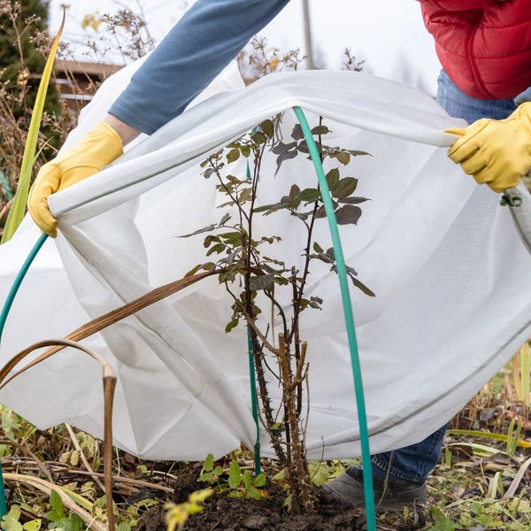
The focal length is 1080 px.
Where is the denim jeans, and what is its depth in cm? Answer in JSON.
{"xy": [431, 445], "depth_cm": 230.1}
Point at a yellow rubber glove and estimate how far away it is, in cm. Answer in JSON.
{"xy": [72, 171], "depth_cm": 194.7}
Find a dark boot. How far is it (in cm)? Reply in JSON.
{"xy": [381, 491], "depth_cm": 231.0}
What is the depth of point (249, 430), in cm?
217.0
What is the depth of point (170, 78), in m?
1.985
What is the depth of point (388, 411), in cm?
212.6
